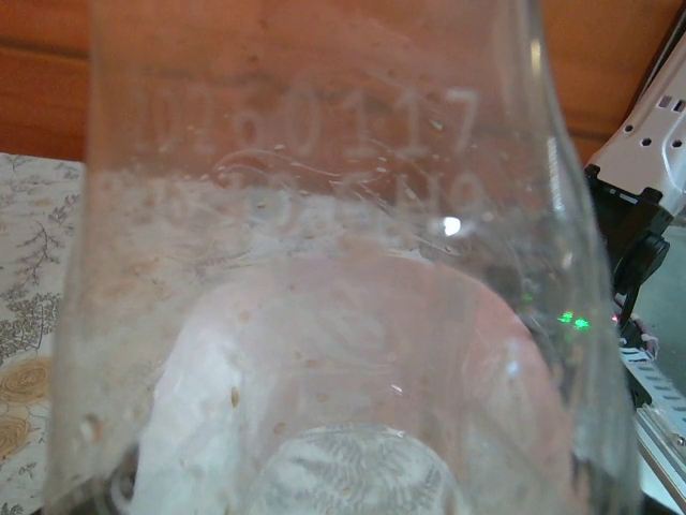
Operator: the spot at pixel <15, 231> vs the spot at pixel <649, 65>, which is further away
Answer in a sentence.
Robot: It would be the spot at pixel <649, 65>.
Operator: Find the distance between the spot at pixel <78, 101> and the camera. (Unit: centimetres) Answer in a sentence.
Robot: It's about 55 centimeters away.
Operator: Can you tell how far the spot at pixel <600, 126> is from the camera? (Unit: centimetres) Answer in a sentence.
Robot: The depth is 62 centimeters.
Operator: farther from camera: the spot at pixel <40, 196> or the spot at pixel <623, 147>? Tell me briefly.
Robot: Farther: the spot at pixel <40, 196>
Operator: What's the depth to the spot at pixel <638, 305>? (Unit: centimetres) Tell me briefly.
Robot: Looks like 49 centimeters.
